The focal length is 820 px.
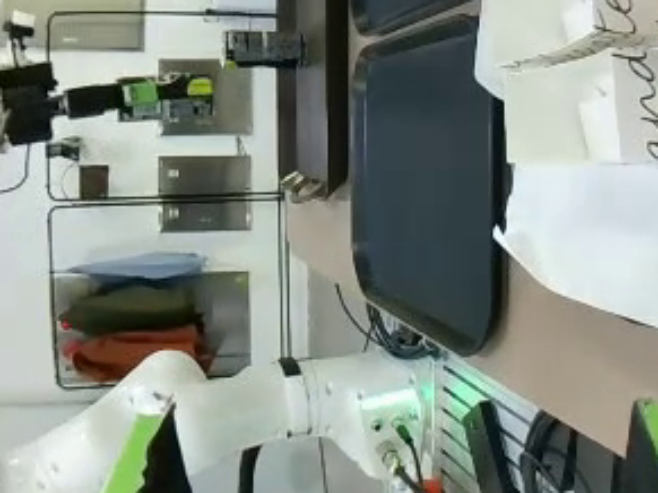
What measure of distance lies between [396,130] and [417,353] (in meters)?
0.40

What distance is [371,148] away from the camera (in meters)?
0.81

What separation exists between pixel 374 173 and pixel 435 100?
15.9 centimetres

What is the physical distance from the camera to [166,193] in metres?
3.86

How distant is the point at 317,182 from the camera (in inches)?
39.10

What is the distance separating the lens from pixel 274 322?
409.1 centimetres

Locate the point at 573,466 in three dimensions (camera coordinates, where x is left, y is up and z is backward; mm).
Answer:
(-220, -205, -711)

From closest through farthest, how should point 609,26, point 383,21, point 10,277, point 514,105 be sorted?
point 609,26 < point 514,105 < point 383,21 < point 10,277

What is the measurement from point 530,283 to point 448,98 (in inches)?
6.93

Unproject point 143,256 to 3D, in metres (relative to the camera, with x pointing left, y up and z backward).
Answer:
(0.887, -0.055, -3.863)

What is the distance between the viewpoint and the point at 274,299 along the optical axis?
407.9cm

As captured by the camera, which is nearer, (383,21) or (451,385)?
(383,21)

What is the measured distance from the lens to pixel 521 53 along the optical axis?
0.45 metres

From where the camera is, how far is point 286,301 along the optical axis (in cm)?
410.5

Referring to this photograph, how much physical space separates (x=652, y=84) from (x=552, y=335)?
0.22m

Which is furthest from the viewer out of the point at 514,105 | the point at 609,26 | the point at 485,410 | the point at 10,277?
the point at 10,277

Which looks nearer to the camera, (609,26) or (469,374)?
(609,26)

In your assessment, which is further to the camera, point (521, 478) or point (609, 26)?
point (521, 478)

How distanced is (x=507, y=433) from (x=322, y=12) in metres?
0.53

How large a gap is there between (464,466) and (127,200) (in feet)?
10.16

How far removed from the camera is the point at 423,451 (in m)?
1.06

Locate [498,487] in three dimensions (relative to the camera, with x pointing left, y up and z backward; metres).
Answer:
(-0.184, -0.269, -0.872)

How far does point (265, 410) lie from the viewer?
1.07 meters
